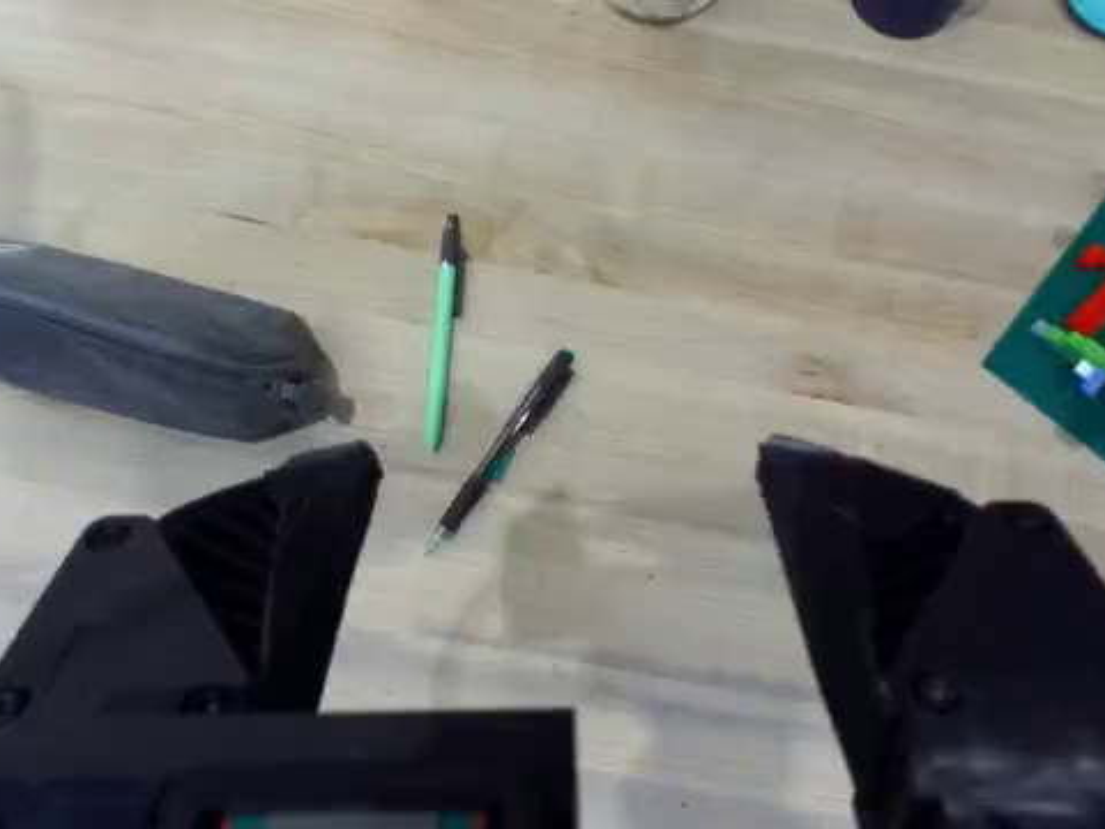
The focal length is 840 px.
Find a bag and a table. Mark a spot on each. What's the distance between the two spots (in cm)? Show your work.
Bag: at (104, 344), depth ~ 41.5 cm
Table: at (783, 256), depth ~ 52.8 cm
Difference across the image ~ 37.0 cm
Depth difference = 52.8 - 41.5 = 11.3 cm
Total distance = sqrt(difference across the image**2 + depth difference**2) = sqrt(37.0**2 + 11.3**2) = 38.7 cm
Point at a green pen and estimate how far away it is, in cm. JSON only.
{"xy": [443, 335], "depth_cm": 50.8}
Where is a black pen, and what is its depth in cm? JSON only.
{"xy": [509, 445], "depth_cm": 50.2}
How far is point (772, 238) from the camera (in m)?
0.530
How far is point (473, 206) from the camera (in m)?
0.529
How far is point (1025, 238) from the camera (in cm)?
53.4
